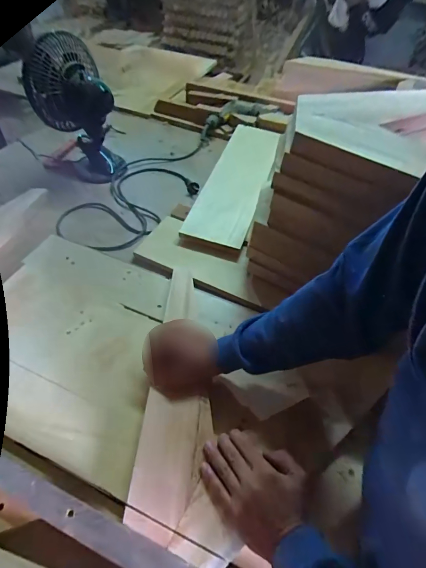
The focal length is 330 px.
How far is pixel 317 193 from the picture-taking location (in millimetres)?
553

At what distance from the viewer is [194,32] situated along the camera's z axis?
2.179 meters

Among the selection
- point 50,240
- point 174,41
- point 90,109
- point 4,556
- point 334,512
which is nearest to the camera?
point 4,556

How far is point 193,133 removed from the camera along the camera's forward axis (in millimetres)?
1090

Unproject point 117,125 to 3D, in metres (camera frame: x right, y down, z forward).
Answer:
(-0.304, -0.506, 1.046)

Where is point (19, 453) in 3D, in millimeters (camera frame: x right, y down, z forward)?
(-282, 247, 479)

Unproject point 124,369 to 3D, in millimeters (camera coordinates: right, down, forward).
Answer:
(-152, 146, 566)

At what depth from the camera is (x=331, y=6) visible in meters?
1.418

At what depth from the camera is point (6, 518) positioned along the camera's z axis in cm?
42.1

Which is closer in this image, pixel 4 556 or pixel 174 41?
pixel 4 556

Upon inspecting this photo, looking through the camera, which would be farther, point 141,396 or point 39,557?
point 141,396

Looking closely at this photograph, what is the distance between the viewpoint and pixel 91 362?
1.883 feet

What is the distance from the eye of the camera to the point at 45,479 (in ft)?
1.484

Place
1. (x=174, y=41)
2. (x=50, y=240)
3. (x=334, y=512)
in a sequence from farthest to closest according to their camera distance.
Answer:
(x=174, y=41) > (x=50, y=240) > (x=334, y=512)

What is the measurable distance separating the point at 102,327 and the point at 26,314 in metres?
0.144

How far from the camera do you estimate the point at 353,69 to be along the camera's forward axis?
115.4cm

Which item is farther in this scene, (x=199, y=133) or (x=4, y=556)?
(x=199, y=133)

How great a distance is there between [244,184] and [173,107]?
41.3 cm

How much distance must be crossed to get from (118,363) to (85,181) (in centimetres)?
56.1

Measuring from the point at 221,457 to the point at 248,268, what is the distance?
38.0 centimetres

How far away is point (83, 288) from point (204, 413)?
34.6 cm

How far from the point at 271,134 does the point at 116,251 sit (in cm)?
61.6

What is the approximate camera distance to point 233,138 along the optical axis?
103.2 cm
